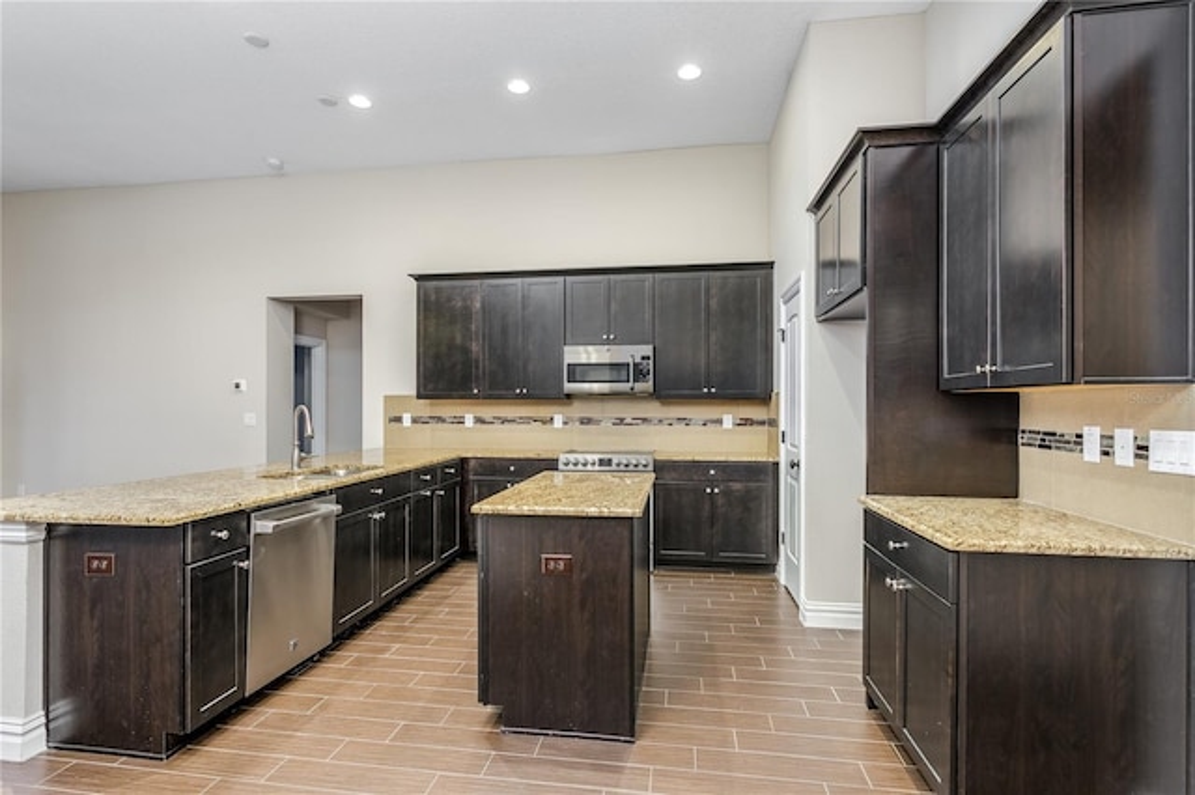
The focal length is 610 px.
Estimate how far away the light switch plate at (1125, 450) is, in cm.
197.3
